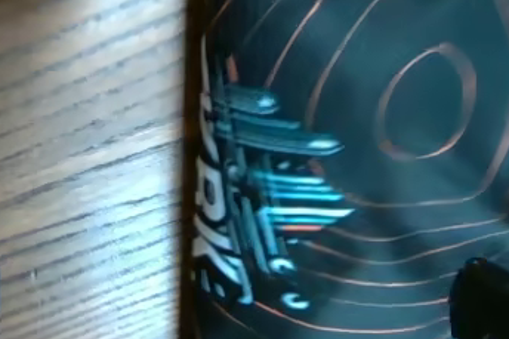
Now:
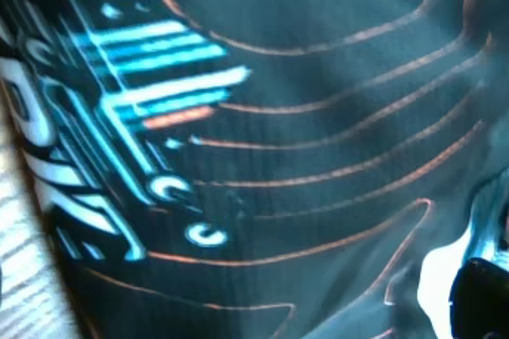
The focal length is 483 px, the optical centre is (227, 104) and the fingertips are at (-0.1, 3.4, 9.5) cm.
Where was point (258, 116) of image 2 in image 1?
[349, 238]
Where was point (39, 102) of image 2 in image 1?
[223, 197]
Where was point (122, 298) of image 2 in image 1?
[225, 325]
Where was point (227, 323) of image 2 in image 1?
out of view
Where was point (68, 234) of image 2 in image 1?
[207, 275]
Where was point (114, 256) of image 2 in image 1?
[231, 297]
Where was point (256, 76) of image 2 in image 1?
[354, 215]
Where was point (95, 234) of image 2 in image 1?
[225, 280]
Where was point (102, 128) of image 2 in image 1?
[257, 222]
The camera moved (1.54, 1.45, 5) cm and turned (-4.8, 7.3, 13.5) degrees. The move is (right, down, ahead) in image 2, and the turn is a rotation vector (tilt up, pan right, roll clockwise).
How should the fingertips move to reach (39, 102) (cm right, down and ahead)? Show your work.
In image 1: (223, 197)
Lens distortion: small
Without the rotation = (223, 197) rotated by (4.8, -7.3, -13.5) degrees = (179, 162)
Disparity in x = 179 − 39 = 140 px
Pixels from centre = 179 − 227 = -48 px
Depth = (focal length × move right − pixels from centre × move ahead) / disparity = (483 × 1.54 − (-48) × 5) / 140 = (743.82 − (-240)) / 140 = 983.82 / 140 = 7.0 cm
Right of the camera = (x − centre x) × depth / focal length = (39 − 227) × 7.0 / 483 = -2.7 cm
Down from the camera = (y − centre y) × depth / focal length = (102 − 104) × 7.0 / 483 = 0.0 cm
From the fingertips = (right, down, depth) − fingertips = (-2.7, 0.0, 7.0) − (-0.1, 3.4, 9.5) = (-2.6, -3.4, -2.5) cm
Would closing now pinch that exact spot? no
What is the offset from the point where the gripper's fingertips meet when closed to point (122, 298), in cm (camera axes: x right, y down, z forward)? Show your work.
In image 1: (225, 325)
Lens distortion: small
Without the rotation = (225, 325) rotated by (4.8, -7.3, -13.5) degrees = (210, 280)
Disparity in x = 210 − 122 = 88 px
Pixels from centre = 210 − 227 = -17 px
Depth = (focal length × move right − pixels from centre × move ahead) / disparity = (483 × 1.54 − (-17) × 5) / 88 = (743.82 − (-85)) / 88 = 828.82 / 88 = 9.4 cm
Right of the camera = (x − centre x) × depth / focal length = (122 − 227) × 9.4 / 483 = -2.0 cm
Down from the camera = (y − centre y) × depth / focal length = (298 − 104) × 9.4 / 483 = 3.8 cm
From the fingertips = (right, down, depth) − fingertips = (-2.0, 3.8, 9.4) − (-0.1, 3.4, 9.5) = (-1.9, 0.4, -0.1) cm
Would closing now pinch that exact spot? yes
